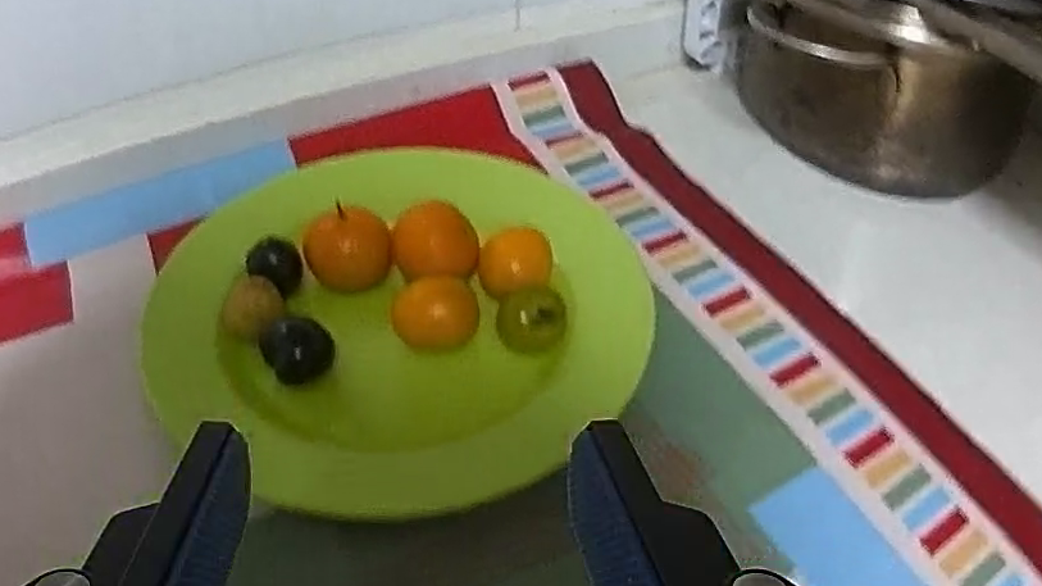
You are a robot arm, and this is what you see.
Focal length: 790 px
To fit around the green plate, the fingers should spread 8.5 in.
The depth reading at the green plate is 11.7 in.
